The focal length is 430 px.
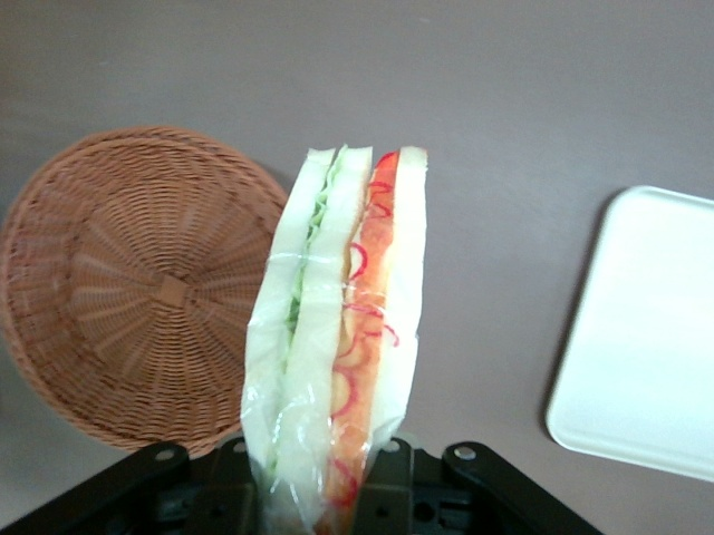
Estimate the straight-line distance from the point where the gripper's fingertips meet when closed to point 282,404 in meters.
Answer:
0.058

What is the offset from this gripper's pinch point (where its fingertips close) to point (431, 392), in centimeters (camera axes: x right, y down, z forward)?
(8.4, 6.9, 27.4)

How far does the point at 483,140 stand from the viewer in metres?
0.406

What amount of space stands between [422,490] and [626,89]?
1.423ft

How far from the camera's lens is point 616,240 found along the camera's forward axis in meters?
0.411

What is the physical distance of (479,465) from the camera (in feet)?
0.346

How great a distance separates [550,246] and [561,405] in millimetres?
160

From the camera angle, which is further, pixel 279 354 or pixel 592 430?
pixel 592 430

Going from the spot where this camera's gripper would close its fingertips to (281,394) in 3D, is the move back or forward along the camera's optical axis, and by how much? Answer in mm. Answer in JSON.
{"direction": "back", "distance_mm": 52}

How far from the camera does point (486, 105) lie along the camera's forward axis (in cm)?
40.2

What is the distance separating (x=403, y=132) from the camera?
0.406m

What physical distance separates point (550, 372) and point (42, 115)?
55.5 centimetres

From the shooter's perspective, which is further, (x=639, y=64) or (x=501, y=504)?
(x=639, y=64)

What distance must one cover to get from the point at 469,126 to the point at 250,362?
13.96 inches

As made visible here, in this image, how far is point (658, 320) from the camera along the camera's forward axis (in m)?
0.420

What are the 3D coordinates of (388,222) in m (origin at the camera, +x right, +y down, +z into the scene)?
(0.009, -0.016, 0.132)

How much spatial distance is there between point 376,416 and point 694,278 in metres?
0.439

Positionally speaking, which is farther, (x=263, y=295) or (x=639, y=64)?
(x=639, y=64)

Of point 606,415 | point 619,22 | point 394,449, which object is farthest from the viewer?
point 606,415

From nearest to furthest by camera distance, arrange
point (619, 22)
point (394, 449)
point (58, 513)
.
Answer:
1. point (58, 513)
2. point (394, 449)
3. point (619, 22)

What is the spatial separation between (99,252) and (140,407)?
156 mm

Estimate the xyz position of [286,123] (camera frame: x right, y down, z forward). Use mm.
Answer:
(-70, -142, 407)

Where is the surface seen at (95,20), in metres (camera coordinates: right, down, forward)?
(-0.246, -0.236, 0.401)

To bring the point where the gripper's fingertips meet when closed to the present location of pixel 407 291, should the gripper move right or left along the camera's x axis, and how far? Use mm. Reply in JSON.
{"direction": "right", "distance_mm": 26}

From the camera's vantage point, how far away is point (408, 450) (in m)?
0.115

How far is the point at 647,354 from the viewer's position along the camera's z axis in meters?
0.424

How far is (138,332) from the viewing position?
1.397 ft
